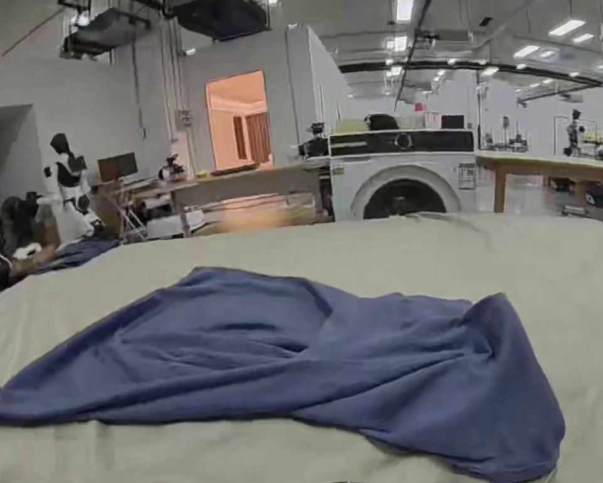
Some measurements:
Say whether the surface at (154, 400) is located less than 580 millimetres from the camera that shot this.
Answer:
yep
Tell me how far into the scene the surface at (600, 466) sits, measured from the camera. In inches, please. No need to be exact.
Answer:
about 6 inches
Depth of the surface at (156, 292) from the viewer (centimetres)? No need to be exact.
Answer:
about 57 centimetres
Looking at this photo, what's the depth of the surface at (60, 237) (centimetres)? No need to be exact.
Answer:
about 435 centimetres
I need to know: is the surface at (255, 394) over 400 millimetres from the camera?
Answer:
nope
